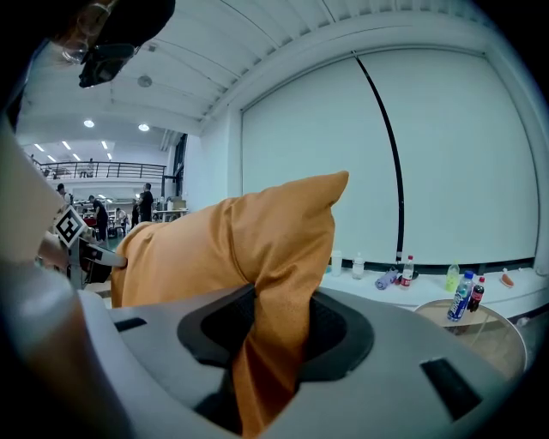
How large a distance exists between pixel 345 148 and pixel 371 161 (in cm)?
23.5

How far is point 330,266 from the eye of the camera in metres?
1.05

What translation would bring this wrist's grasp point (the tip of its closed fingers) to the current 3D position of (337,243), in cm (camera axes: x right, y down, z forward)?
(52.4, 13.2, 91.2)

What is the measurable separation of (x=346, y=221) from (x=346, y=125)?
0.82 meters

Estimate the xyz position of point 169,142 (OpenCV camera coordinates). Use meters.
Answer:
(-5.506, -4.056, 4.936)

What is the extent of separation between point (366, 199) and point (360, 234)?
0.27 meters

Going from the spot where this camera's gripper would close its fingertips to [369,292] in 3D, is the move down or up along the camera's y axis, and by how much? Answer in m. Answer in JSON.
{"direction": "down", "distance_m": 0.421}

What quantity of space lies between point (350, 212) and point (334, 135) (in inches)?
26.52

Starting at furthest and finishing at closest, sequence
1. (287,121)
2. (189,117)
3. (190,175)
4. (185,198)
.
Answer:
(185,198)
(190,175)
(189,117)
(287,121)

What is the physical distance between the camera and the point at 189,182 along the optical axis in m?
2.70

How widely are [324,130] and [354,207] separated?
737 mm

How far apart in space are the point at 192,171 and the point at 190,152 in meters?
0.67

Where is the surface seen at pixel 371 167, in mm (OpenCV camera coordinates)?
(725, -405, 806)

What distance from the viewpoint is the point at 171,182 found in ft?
15.49

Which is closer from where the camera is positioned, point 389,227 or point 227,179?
point 389,227

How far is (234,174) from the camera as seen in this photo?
1.68 metres

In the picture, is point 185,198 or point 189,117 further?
point 185,198

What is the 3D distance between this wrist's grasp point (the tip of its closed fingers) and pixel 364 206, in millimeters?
1037

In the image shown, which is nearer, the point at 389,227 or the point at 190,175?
the point at 389,227

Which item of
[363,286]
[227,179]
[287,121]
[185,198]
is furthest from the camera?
[185,198]

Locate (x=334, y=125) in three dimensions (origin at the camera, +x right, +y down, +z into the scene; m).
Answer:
(0.514, -0.846, 0.934)

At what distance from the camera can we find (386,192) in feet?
2.50

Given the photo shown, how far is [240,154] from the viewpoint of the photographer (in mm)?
1724

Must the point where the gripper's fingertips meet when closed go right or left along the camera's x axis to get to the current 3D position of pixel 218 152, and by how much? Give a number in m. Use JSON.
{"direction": "left", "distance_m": 0.872}

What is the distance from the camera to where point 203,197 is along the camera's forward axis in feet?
6.97

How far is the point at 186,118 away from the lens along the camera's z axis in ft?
6.16

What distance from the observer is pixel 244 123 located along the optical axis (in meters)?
1.67
